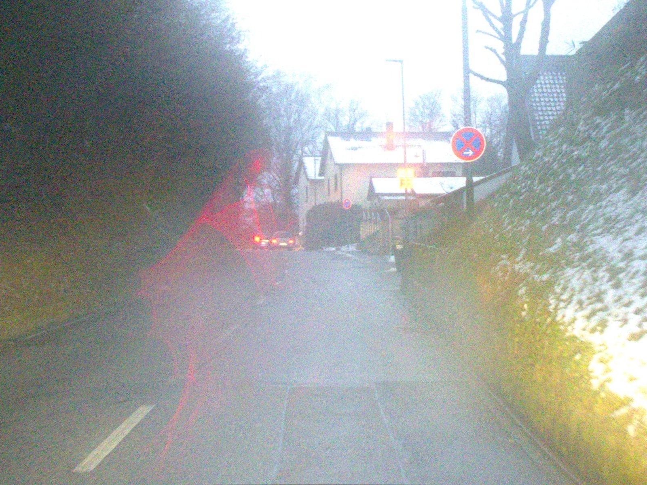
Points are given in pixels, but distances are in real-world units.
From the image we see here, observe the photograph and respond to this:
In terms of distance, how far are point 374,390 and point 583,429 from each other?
441cm

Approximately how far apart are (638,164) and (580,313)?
2.97 metres

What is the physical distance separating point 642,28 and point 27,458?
10627 millimetres

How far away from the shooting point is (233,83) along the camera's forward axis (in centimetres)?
3191

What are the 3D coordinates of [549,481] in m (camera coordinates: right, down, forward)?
(1.39, 1.46, 8.54)

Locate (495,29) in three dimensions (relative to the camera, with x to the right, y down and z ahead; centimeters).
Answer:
(291, -357, 2338)

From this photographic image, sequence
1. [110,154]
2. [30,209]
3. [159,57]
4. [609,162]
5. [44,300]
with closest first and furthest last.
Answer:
[609,162] < [44,300] < [159,57] < [30,209] < [110,154]

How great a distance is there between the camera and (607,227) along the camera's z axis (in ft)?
38.3

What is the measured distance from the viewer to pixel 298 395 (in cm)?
1213

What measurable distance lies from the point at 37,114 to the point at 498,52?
9507 mm

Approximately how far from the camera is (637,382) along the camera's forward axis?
7.89 meters

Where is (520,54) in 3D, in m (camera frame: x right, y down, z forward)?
(3.91, -3.70, 27.54)

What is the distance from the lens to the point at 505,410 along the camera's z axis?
36.0 feet

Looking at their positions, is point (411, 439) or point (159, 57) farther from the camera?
point (159, 57)

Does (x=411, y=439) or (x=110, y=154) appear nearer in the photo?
(x=411, y=439)

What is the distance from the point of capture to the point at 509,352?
1243 cm

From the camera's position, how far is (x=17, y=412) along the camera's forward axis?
11.3 metres

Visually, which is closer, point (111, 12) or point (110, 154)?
point (111, 12)

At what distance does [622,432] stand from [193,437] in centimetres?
352

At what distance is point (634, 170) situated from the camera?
12611mm

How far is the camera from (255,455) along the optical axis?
30.0ft

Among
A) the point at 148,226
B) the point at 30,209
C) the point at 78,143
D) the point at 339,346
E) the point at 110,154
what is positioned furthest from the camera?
the point at 148,226

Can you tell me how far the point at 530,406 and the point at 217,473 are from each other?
3.16 meters
